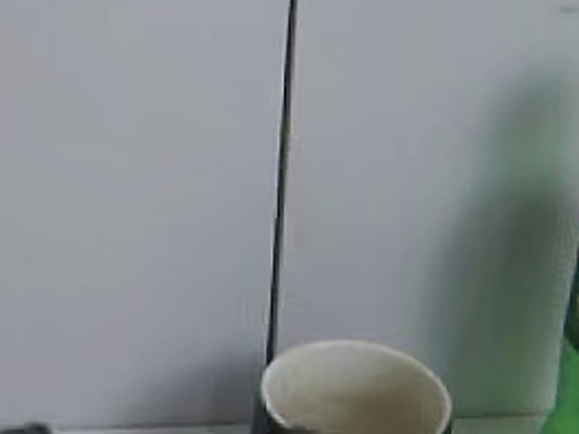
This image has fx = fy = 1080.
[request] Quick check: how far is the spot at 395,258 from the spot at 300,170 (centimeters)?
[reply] 7.3
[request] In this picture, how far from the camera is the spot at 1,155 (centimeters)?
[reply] 49.4
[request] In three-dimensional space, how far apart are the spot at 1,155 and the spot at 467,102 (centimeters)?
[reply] 22.2
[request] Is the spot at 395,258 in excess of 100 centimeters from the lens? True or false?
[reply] False
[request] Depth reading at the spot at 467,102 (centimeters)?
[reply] 53.1
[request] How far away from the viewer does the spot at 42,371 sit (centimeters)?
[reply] 55.4
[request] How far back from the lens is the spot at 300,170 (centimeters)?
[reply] 52.9
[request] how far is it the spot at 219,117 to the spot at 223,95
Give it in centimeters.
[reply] 1.1
